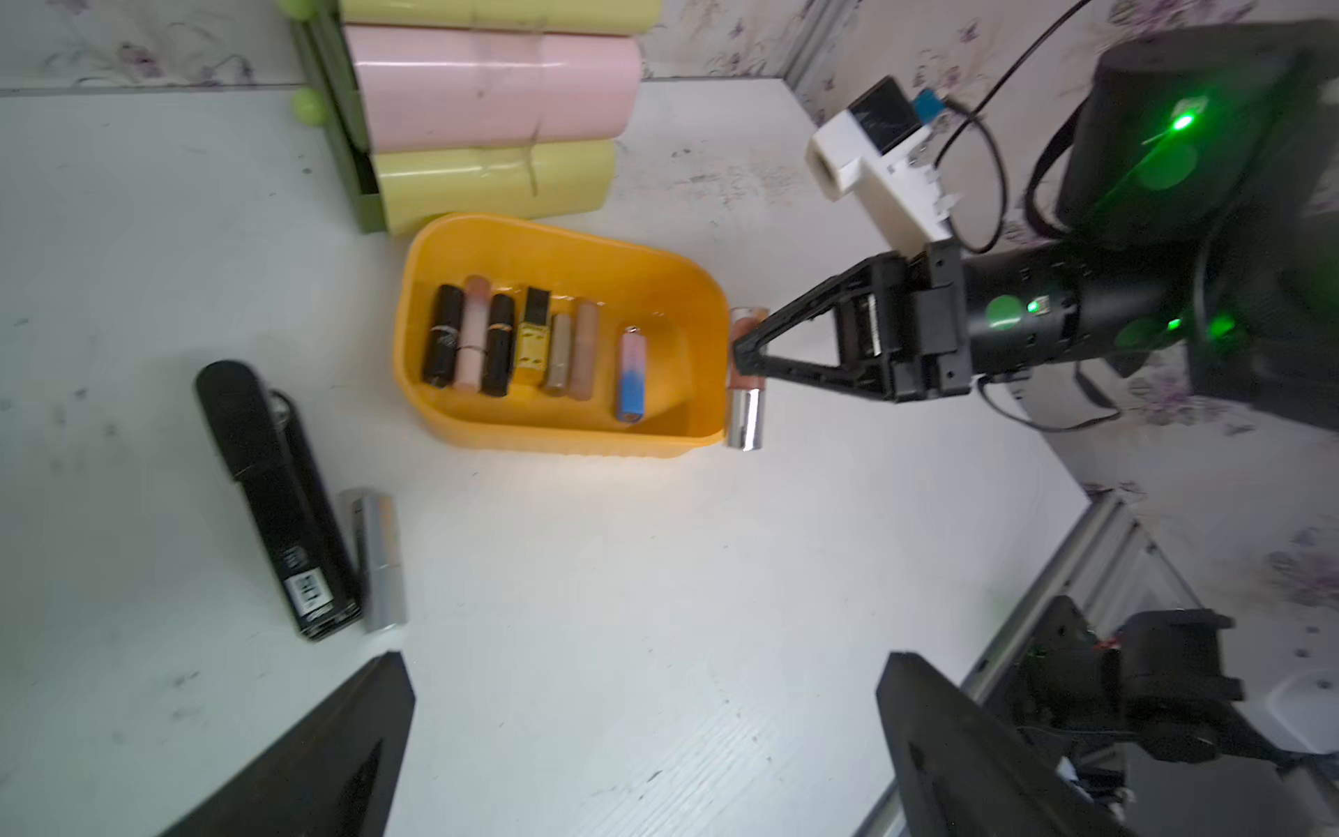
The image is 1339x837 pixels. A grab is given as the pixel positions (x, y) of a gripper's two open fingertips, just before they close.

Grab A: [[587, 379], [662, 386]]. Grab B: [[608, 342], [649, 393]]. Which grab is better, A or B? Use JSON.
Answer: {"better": "B", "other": "blocked"}

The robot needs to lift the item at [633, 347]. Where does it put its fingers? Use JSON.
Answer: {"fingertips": [[603, 375], [647, 382]]}

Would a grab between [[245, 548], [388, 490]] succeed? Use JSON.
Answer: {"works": true}

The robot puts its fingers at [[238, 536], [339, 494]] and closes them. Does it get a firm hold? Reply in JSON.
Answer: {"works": true}

